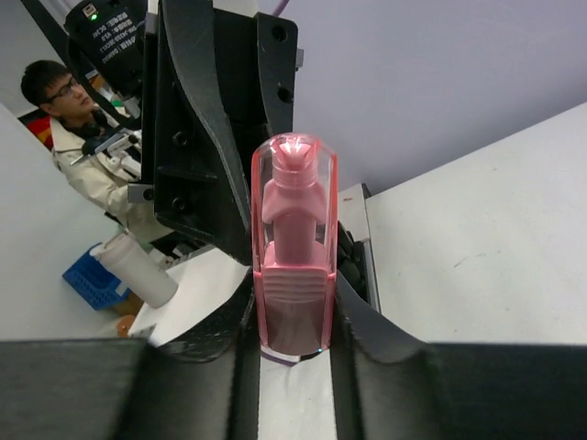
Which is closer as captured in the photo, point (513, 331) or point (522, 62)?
point (513, 331)

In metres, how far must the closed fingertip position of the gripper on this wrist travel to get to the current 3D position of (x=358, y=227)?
0.529

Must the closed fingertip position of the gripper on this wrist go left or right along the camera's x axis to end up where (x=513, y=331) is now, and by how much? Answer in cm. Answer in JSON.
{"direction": "right", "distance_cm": 23.0}

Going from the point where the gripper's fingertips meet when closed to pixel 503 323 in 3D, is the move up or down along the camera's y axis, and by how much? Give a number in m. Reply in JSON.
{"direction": "down", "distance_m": 0.090}

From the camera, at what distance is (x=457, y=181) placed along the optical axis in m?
0.627

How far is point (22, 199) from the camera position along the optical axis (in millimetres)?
2099

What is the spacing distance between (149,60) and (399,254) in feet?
1.555

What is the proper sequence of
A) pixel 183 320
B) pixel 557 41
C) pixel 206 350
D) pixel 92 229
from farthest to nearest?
pixel 92 229
pixel 183 320
pixel 557 41
pixel 206 350

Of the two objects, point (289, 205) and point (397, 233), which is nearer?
point (289, 205)

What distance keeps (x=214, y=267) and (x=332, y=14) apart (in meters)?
0.571

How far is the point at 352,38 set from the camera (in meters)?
0.617

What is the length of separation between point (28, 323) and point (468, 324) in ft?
7.491

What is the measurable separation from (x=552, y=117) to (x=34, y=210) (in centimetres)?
254.2

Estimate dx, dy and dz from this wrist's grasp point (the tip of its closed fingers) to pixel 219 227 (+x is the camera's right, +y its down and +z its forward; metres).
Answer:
(-0.035, -0.017, 0.013)

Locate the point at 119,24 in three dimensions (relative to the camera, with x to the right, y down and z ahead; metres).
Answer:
(-0.111, -0.123, 0.217)

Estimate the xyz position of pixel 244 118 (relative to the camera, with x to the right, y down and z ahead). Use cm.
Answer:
(-2.7, -5.2, 17.4)

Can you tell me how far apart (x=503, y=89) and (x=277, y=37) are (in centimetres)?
62.2

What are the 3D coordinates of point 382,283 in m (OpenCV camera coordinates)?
(0.122, 0.087, 0.538)

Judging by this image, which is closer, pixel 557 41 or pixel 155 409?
pixel 155 409

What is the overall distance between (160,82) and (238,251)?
0.081 metres

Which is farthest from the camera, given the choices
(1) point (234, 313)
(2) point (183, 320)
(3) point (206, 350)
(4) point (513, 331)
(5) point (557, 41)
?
(2) point (183, 320)

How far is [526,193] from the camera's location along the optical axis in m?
0.520

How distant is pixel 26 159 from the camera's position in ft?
7.208

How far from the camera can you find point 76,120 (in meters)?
1.252

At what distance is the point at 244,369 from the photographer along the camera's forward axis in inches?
3.06

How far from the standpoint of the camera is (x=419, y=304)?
47.4 centimetres

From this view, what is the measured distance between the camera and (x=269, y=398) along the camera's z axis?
0.478 m
